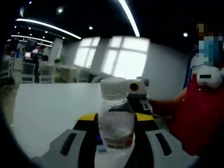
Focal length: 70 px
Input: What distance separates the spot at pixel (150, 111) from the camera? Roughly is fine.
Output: The depth is 0.17 m.
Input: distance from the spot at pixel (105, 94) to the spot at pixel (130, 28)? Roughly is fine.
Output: It comes to 3.38 m.
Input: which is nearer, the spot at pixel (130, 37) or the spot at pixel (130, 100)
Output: The spot at pixel (130, 100) is closest.
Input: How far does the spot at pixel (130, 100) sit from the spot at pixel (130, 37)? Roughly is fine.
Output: Close to 3.11 m.
